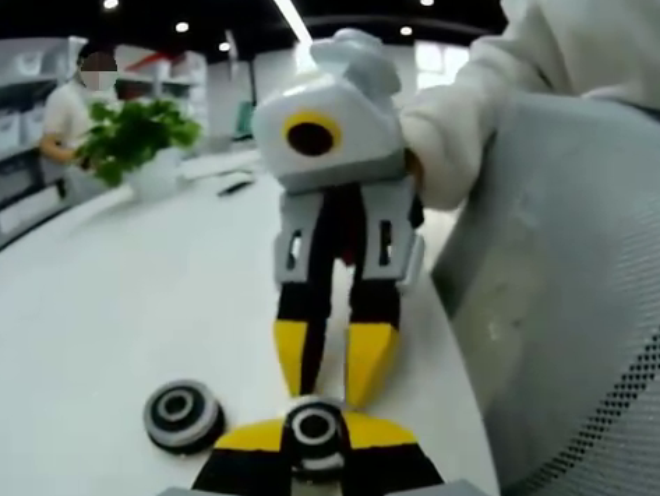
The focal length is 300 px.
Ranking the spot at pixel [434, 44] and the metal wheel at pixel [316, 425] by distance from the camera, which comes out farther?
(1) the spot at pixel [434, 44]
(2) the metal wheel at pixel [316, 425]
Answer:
(1) the spot at pixel [434, 44]
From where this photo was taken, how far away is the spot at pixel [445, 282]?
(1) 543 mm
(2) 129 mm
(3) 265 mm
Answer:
(3) 265 mm
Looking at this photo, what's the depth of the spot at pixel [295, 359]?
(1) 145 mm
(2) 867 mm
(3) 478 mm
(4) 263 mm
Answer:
(1) 145 mm
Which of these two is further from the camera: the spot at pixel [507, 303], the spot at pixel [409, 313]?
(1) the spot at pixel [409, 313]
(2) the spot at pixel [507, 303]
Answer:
(1) the spot at pixel [409, 313]
